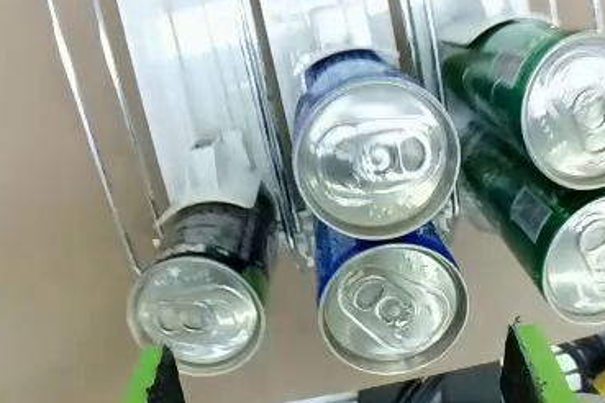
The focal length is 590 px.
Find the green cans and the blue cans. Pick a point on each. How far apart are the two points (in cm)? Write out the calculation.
Green cans: pixel (568, 107), depth ≈ 17.3 cm
Blue cans: pixel (376, 156), depth ≈ 17.8 cm
Gap in the image plane ≈ 6.3 cm
Depth gap = 17.8 - 17.3 = 0.5 cm
Straight-line distance = √(gap in the image plane² + depth gap²) = √(6.3² + 0.5²) = 6.3 cm
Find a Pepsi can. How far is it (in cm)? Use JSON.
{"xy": [392, 308], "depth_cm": 19.5}
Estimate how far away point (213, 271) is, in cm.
21.1
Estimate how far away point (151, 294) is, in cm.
21.5
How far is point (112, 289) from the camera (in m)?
0.355
